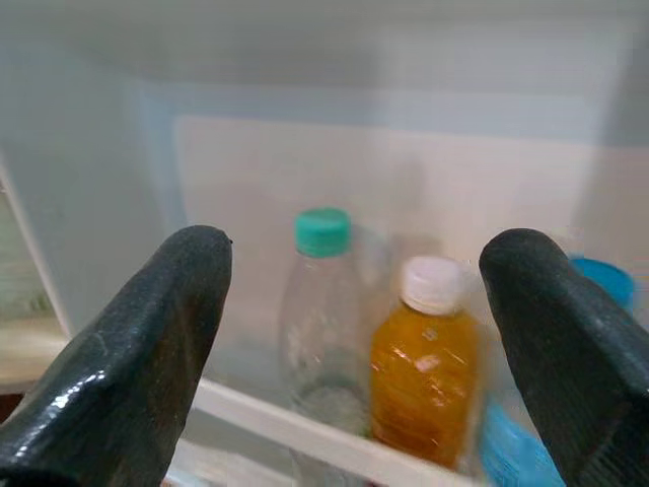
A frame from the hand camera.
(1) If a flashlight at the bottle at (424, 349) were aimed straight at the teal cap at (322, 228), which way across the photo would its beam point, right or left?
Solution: left
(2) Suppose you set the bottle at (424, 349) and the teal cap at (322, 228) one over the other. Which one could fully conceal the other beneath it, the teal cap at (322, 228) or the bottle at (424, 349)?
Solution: the bottle
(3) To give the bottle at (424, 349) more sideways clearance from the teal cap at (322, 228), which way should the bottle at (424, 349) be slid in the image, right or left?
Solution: right
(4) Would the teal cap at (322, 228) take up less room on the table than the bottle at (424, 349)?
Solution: yes
